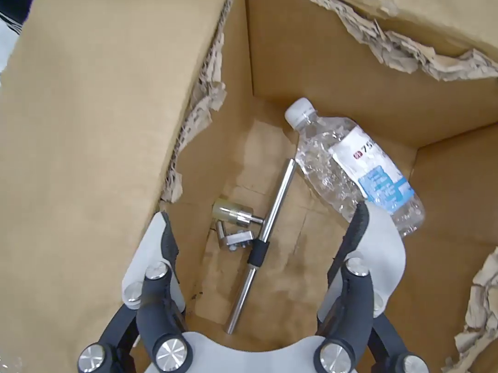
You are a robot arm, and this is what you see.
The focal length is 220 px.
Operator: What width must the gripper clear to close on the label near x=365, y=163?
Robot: approximately 4.1 centimetres
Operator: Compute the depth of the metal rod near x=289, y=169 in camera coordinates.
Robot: approximately 26.7 centimetres
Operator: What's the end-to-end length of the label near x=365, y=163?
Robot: approximately 8.9 centimetres
